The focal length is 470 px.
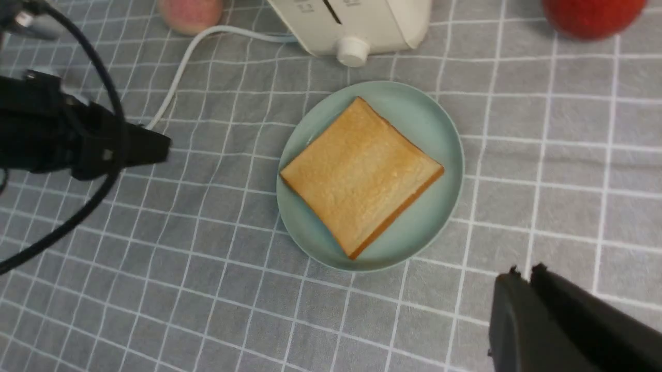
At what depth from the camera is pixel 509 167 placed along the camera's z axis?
0.409m

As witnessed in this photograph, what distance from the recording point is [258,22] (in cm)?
57.5

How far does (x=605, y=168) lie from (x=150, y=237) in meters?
0.479

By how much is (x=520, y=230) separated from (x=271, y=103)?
11.92 inches

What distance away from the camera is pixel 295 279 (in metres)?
0.463

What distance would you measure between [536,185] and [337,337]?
219 mm

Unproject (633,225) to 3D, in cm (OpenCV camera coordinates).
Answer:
(22.2, 2.3, 35.9)

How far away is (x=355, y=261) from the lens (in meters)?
0.439

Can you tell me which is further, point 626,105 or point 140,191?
point 140,191

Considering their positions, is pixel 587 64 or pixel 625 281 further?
pixel 587 64

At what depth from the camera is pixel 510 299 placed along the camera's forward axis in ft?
0.315

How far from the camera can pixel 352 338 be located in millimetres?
423

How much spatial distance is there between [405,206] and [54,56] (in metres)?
0.670

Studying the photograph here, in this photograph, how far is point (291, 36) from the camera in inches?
21.22

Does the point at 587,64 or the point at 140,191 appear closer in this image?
the point at 587,64

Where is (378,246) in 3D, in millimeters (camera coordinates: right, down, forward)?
(35, 49, 436)

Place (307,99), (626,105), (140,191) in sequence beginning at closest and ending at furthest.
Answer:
1. (626,105)
2. (307,99)
3. (140,191)

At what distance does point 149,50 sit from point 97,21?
0.151 m

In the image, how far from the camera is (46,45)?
77.7cm

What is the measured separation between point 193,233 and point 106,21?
0.411 metres

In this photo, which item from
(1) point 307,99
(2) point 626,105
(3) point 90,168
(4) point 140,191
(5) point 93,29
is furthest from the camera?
(5) point 93,29

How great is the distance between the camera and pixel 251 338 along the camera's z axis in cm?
46.5

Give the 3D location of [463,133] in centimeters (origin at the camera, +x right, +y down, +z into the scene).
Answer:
(11.3, -5.7, 43.5)
